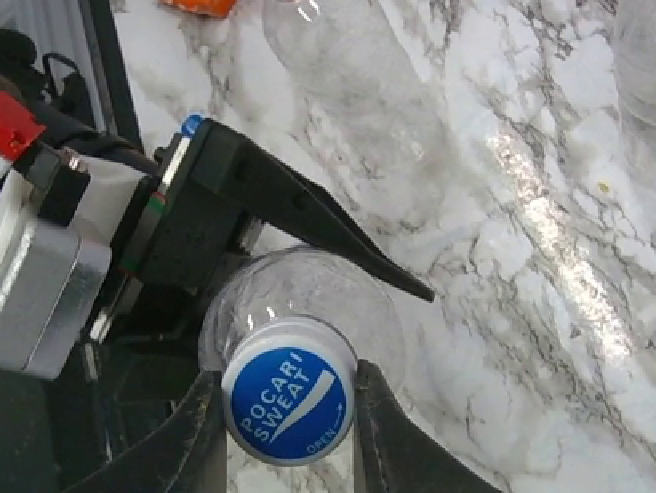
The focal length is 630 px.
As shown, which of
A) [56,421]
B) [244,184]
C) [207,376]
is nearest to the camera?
[207,376]

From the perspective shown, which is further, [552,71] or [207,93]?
[207,93]

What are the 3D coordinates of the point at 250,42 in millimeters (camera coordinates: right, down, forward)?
(-71, -186, 590)

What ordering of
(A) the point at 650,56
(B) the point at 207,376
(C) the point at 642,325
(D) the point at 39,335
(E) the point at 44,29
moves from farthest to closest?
(E) the point at 44,29 → (C) the point at 642,325 → (A) the point at 650,56 → (D) the point at 39,335 → (B) the point at 207,376

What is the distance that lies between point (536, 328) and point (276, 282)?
0.277m

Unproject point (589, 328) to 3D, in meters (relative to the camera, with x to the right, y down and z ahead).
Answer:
(0.163, 0.052, 0.390)

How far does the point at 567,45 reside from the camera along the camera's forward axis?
0.456 m

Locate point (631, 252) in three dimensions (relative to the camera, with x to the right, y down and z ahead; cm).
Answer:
(19.0, 0.4, 39.4)

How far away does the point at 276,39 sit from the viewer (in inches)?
13.97

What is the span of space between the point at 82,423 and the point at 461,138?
395 millimetres

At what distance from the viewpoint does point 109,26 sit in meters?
0.689

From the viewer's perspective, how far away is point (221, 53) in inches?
23.68

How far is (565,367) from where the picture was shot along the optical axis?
15.31 inches

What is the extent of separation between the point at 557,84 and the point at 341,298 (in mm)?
343

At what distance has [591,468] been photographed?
365 millimetres

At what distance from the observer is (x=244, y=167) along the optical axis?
0.220 m

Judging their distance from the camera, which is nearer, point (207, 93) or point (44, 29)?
point (207, 93)

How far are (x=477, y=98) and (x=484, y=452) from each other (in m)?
0.253

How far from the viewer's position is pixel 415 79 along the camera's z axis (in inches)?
17.53

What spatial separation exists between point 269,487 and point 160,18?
47.4 centimetres

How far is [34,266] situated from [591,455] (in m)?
0.328

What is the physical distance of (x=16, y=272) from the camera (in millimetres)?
180

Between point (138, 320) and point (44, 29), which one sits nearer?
point (138, 320)
